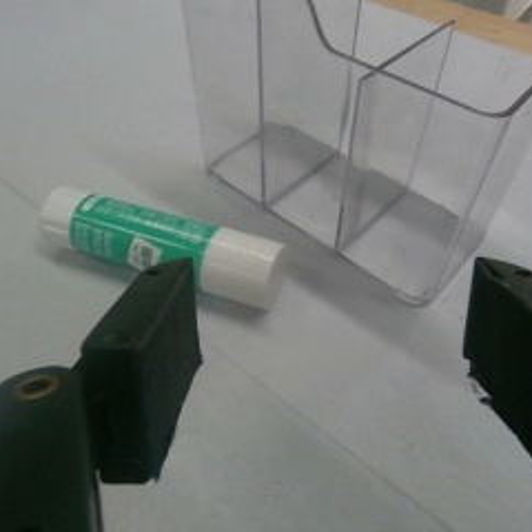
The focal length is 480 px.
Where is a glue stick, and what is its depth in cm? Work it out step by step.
Location: (125, 233)
Endpoints: (42, 210), (280, 278)
Apparent span = sqrt((280 - 42)^2 + (278 - 210)^2) = 248 px
True span ≈ 9.7 cm
Distance = focal length * true span / apparent span = 480 * 9.7 / 248 = 18.8 cm
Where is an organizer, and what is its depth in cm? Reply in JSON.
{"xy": [366, 136], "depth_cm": 15.7}
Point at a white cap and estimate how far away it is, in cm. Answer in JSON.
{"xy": [242, 260], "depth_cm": 17.3}
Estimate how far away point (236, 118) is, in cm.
20.3
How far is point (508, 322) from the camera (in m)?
0.085
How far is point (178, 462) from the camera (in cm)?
15.0
